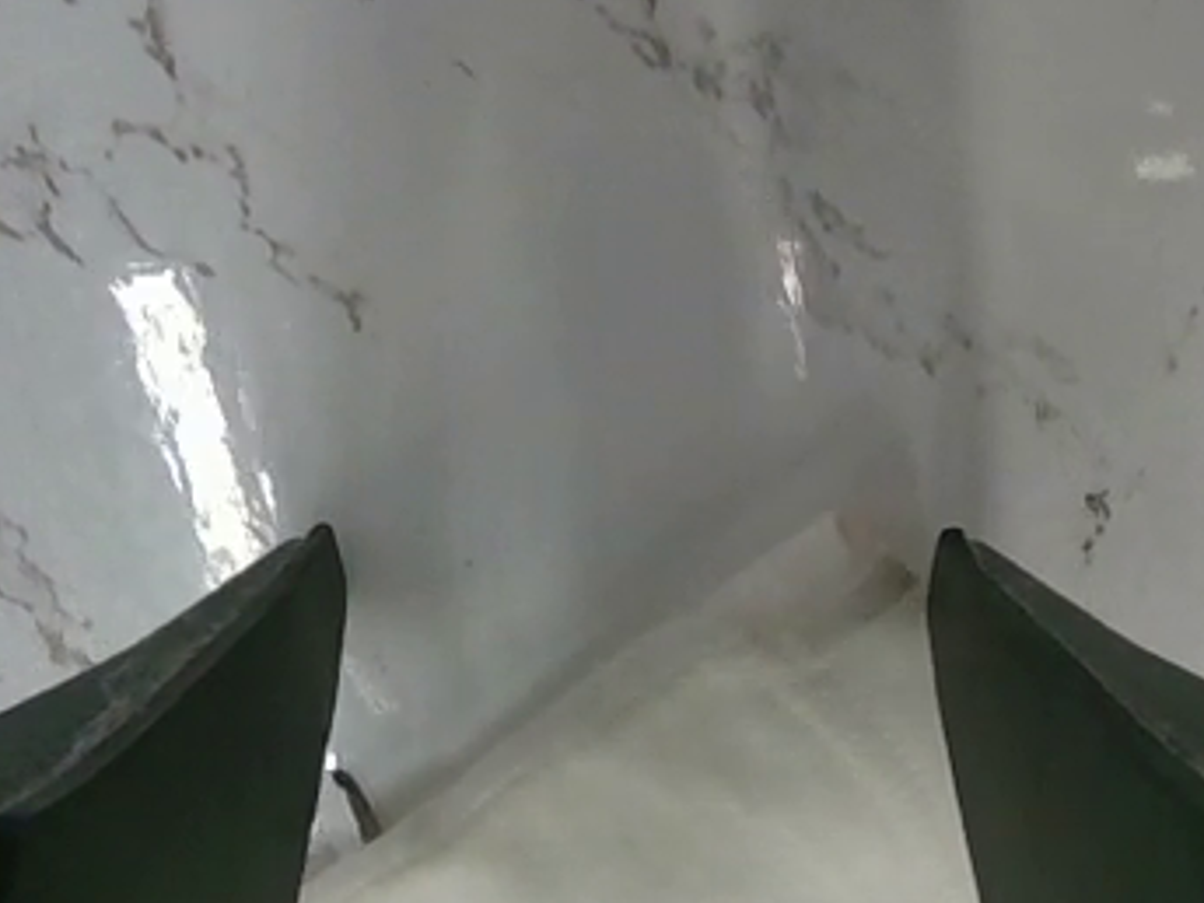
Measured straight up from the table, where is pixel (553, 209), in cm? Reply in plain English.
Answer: Relative to the table, the height of pixel (553, 209) is 0.0 cm.
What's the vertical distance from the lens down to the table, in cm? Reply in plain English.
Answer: The camera is 14.3 cm above the table.
